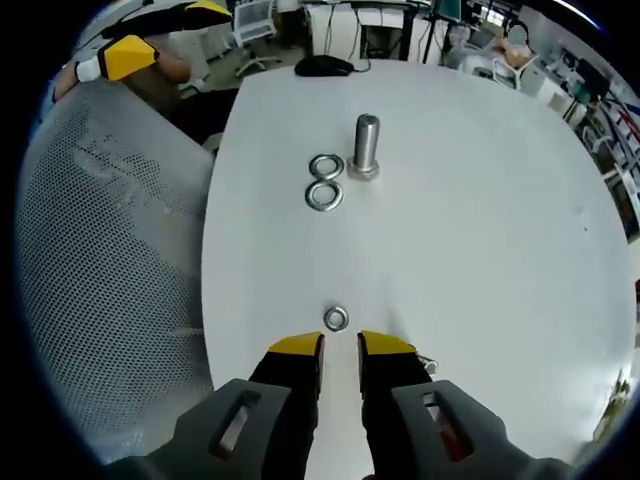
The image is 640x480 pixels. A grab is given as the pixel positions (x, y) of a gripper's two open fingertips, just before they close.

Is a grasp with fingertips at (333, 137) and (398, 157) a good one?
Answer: Yes

